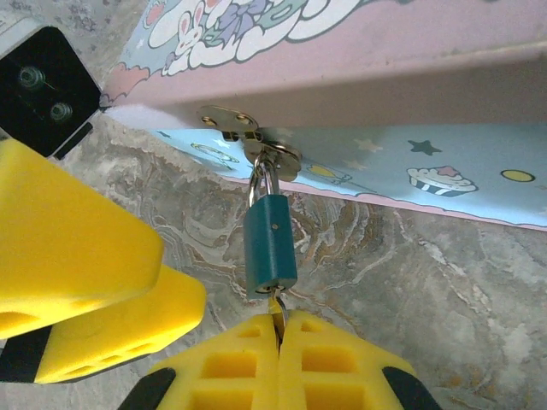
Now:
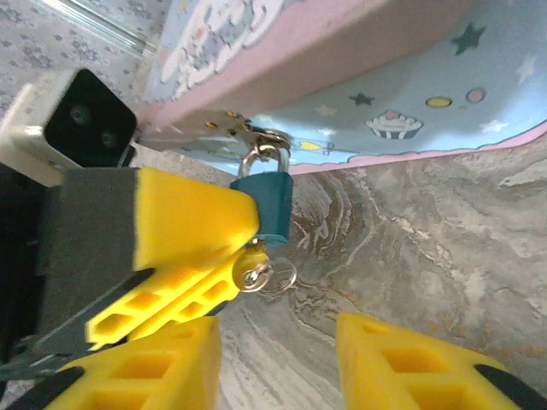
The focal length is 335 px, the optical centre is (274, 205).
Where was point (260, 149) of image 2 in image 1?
moved
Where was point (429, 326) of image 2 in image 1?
[450, 377]
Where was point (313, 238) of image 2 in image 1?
[314, 242]
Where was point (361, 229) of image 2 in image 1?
[378, 245]
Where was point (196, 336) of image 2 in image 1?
moved
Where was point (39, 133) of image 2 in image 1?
out of view
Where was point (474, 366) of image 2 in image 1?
on the gripper
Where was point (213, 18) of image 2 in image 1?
out of view
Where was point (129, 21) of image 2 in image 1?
out of view
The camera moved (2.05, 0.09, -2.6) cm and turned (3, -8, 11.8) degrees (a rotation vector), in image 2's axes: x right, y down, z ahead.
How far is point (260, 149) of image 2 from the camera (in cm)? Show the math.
Same point in image 1: it moved, so can't triangulate
Estimated depth ≈ 12.6 cm
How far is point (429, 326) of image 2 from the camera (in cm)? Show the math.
Same point in image 1: (450, 377)
Lens distortion: small
With the camera's turn undone = (450, 377) rotated by (-3, 8, -11.8) degrees = (560, 368)
Parallax in x = 560 - 429 = 131 px
Pixels from centre = 560 - 274 = 286 px
Depth = (focal length × move right - pixels from centre × move ahead) / parallax = (335 × 2.05 - 286 × (-2.6)) / 131 = (686.75 - (-743.6)) / 131 = 1430.35 / 131 = 10.9 cm
